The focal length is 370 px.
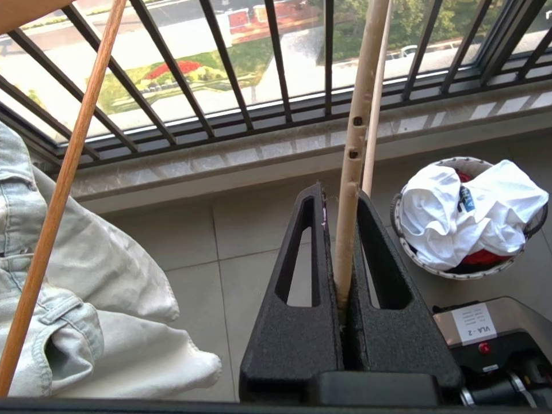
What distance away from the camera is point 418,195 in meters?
1.001

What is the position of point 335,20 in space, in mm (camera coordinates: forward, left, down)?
(861, -138, -430)

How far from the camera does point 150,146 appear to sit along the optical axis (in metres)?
1.199

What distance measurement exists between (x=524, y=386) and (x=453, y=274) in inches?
14.75

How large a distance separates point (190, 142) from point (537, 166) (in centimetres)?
125.9

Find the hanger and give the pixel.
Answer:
(356,133)

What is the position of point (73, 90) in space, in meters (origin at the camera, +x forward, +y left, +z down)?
(0.913, 0.475, -0.275)

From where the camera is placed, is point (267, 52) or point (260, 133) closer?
point (267, 52)

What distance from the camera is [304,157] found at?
4.030 feet

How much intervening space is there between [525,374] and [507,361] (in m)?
0.061

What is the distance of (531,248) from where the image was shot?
126.9 centimetres

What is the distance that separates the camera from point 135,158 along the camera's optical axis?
1248 mm

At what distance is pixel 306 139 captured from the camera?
1.216m

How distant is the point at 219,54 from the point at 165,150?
42.5cm

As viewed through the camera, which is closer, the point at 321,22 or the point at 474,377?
the point at 321,22

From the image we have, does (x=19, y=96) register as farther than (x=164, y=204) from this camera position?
No

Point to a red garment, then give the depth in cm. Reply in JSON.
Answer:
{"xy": [482, 257], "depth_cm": 97.2}

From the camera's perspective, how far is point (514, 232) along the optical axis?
94.2 centimetres

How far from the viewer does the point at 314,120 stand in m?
1.177

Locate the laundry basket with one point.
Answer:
(402,244)
